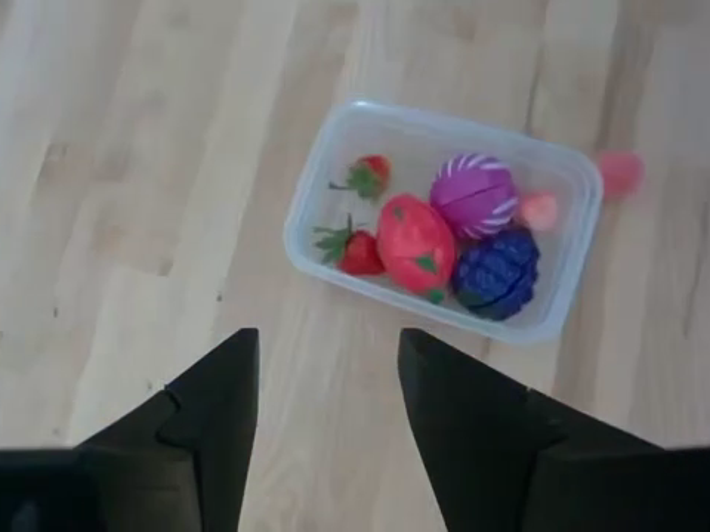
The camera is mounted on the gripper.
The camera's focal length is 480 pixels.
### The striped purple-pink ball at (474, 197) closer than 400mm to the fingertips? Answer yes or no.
yes

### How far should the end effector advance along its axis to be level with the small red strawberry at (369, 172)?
approximately 245mm

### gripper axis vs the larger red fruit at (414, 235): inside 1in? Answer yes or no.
no

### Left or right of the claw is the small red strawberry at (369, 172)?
right

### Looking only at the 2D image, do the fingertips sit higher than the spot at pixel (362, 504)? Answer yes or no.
yes

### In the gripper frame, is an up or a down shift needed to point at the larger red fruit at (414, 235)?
down

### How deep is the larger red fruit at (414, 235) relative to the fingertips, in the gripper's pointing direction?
approximately 186mm

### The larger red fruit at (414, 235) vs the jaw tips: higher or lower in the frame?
higher

